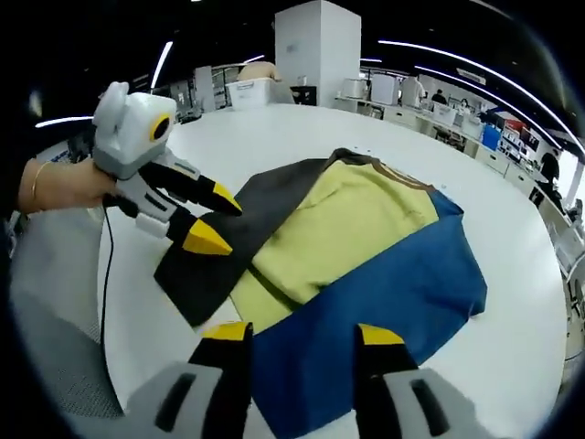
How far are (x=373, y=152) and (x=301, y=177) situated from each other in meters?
0.265

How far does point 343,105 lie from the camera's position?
7.969ft

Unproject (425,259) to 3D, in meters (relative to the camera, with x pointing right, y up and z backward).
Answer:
(0.139, -0.027, -0.181)

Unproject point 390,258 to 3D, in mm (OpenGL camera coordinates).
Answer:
(87, -23, -171)

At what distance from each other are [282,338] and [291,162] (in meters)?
0.325

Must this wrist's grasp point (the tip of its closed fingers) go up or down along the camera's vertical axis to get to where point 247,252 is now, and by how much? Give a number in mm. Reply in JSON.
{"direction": "up", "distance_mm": 38}

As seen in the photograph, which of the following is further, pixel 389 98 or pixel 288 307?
pixel 389 98

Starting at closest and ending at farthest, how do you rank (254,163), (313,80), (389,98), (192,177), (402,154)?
(192,177) → (254,163) → (402,154) → (389,98) → (313,80)

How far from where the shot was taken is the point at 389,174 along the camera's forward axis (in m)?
0.322

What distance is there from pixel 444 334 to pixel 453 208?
0.227m

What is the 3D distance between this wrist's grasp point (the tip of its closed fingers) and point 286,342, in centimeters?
3.4

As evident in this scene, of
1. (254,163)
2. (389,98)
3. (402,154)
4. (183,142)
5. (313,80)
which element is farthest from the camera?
(313,80)

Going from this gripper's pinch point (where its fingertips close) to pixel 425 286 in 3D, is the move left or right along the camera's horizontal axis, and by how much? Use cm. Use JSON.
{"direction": "right", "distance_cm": 11.3}

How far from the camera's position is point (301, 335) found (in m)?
0.131

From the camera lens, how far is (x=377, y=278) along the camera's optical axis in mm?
156

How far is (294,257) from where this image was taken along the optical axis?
0.193 metres

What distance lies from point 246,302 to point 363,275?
0.104m

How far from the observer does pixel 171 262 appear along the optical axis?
6.92 inches

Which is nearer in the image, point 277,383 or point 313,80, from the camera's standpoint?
point 277,383

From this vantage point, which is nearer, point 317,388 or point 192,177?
point 317,388

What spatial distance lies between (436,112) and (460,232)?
209.7 centimetres

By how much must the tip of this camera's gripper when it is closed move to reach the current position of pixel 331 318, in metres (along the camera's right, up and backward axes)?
(0.012, -0.007, -0.005)

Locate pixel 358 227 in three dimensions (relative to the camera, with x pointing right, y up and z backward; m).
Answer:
(0.070, 0.009, -0.223)

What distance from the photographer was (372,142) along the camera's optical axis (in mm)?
488

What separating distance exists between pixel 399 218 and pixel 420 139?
0.619 meters

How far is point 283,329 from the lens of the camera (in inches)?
5.42

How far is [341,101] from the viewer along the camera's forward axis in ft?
7.781
